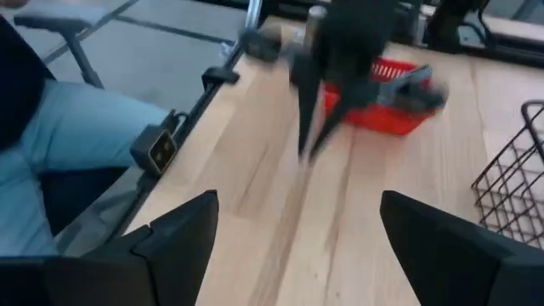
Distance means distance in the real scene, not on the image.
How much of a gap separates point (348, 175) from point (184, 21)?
77.21 inches

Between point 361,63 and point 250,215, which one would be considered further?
point 250,215

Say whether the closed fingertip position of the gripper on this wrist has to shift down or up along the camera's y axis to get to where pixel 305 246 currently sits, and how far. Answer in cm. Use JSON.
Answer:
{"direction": "down", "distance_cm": 8.4}

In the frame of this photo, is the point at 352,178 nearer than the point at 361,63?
No

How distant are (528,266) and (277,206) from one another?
0.29 meters

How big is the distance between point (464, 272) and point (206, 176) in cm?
31.9

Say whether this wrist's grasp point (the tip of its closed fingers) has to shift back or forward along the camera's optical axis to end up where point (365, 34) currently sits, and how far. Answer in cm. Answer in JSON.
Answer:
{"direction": "forward", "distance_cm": 7.5}

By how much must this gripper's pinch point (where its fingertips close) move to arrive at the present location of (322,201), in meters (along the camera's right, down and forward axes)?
(0.052, 0.040, 0.233)

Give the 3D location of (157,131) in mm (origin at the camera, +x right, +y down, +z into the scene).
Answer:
(-138, -28, 331)

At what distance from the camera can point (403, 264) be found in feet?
0.30

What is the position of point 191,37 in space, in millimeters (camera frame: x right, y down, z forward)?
(-531, -766, 1806)

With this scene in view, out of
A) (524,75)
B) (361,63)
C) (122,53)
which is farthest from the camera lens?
(122,53)

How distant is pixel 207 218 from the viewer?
0.09m

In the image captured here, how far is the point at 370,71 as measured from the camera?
0.23 m

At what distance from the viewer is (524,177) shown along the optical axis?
372 mm

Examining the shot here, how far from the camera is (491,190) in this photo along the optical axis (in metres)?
0.36

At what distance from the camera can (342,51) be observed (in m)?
0.23

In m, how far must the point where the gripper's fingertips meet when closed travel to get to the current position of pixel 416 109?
0.17

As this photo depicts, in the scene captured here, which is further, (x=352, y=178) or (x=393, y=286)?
(x=352, y=178)

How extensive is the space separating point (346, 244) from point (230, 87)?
302mm

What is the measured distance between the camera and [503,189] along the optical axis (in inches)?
14.24

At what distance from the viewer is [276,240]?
1.021ft

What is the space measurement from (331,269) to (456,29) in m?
0.52

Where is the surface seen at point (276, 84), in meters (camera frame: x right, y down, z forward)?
(0.007, -0.118, 0.469)

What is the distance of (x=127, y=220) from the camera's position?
31.6cm

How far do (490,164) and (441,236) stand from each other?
0.36 m

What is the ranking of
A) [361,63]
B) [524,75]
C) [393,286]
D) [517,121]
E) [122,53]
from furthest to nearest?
1. [122,53]
2. [524,75]
3. [517,121]
4. [393,286]
5. [361,63]
